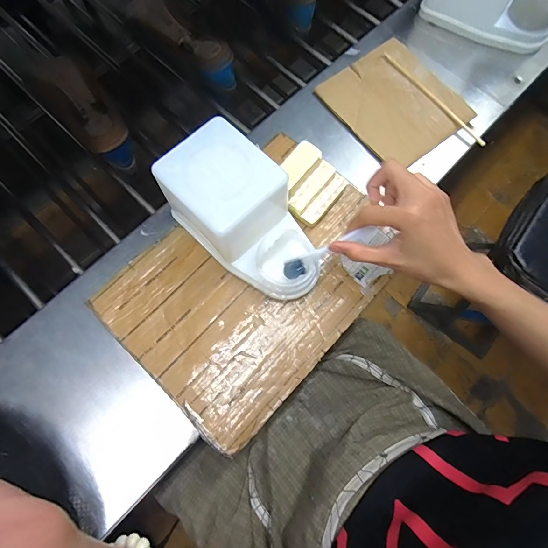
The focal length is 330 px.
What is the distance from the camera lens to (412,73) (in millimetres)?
492

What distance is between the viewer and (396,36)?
1.737ft

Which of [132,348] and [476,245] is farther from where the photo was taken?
[476,245]

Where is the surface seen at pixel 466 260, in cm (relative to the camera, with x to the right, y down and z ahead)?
(18.3, -1.3, 31.7)

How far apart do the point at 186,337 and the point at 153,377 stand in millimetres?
55

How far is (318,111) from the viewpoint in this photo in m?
0.482

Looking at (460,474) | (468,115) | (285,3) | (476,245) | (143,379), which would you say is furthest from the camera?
(476,245)

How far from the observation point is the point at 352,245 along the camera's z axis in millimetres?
337

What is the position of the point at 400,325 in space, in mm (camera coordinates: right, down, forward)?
(450, 182, 1185)

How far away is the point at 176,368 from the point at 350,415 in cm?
23.9

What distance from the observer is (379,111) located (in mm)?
472

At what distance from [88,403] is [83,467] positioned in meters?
0.062

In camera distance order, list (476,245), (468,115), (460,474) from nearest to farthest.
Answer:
(460,474) → (468,115) → (476,245)

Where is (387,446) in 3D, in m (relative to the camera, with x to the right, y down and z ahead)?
(0.124, 0.188, 0.365)

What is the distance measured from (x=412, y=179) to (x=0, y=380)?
1.600 feet

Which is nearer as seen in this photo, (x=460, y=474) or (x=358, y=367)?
(x=460, y=474)

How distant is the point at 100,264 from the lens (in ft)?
1.359

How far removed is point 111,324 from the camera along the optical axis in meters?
0.384

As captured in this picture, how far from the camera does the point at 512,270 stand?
0.665m

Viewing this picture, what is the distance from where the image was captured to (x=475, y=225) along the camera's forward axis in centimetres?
133.5

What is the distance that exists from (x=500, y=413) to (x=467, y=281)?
1.088m

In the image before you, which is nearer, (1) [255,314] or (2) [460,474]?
(2) [460,474]

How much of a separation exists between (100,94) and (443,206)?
47.8cm
